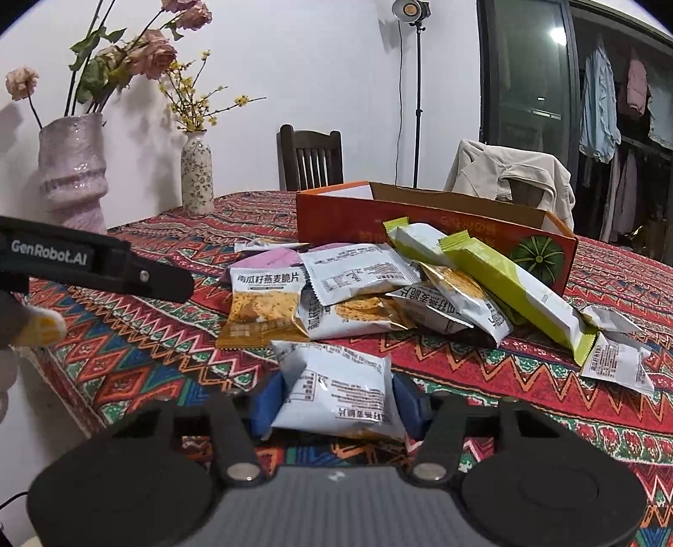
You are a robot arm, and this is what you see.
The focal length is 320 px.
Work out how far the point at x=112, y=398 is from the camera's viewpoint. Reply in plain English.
5.6 inches, roughly.
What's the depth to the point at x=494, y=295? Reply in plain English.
I'd say 9.1 inches.
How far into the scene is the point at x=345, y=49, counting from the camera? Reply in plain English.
Approximately 49.7 inches.
